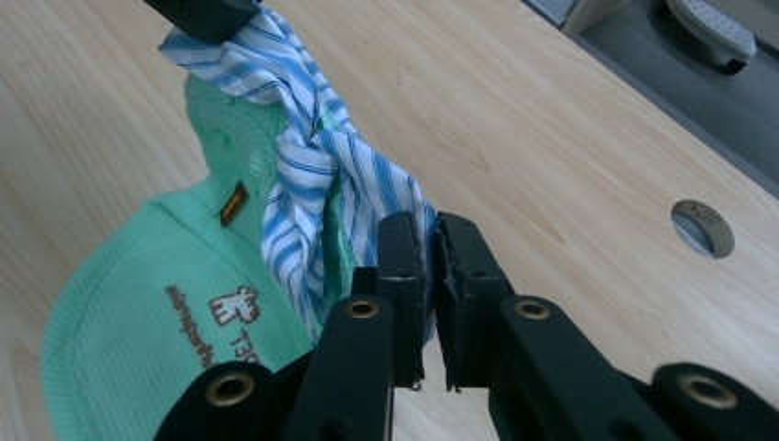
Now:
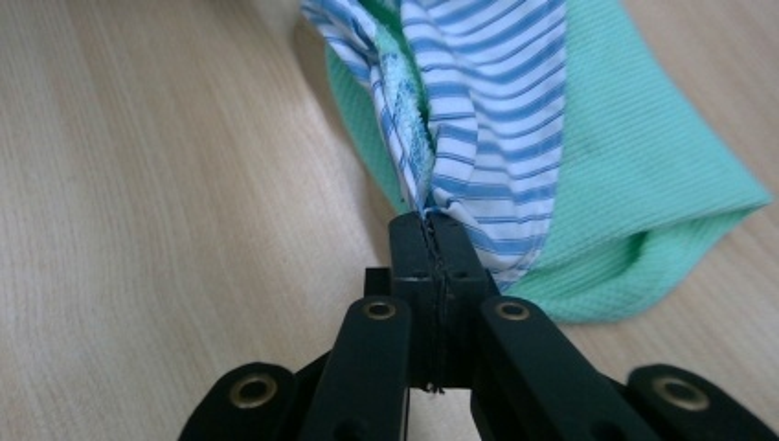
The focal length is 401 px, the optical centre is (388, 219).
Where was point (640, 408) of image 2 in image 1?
on the gripper
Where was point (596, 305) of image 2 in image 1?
out of view
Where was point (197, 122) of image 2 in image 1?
out of view
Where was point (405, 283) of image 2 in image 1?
on the gripper
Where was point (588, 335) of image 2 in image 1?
out of view
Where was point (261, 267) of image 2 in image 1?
out of view
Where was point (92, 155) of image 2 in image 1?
out of view
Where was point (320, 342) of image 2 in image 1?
out of view
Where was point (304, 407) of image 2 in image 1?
on the gripper
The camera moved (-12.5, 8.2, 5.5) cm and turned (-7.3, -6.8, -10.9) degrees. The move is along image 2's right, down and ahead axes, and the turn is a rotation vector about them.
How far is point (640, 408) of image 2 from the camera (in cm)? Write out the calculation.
Same point in image 1: it moves with the camera, so can't triangulate
Depth: about 5.3 cm
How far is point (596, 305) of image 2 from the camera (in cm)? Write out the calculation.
Same point in image 1: out of view, so can't triangulate
Depth: about 12.9 cm
